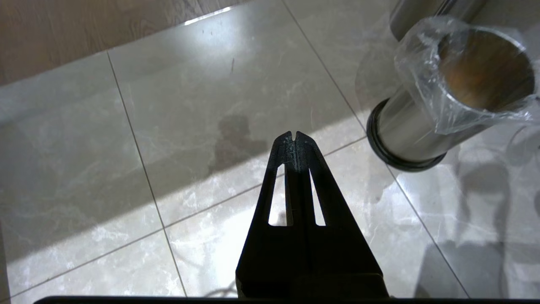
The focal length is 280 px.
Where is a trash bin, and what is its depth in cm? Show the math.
Pixel: (465, 68)
Opposite edges: (417, 23), (467, 139)
Apparent size = sqrt((467 - 417)^2 + (139 - 23)^2) = 126 px
Actual size: about 25.8 cm
Distance from the camera = focal length * actual size / apparent size = 280 * 25.8 / 126 = 57.3 cm
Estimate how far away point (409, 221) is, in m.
0.706
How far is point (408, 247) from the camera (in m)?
0.685
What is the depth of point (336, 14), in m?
0.950
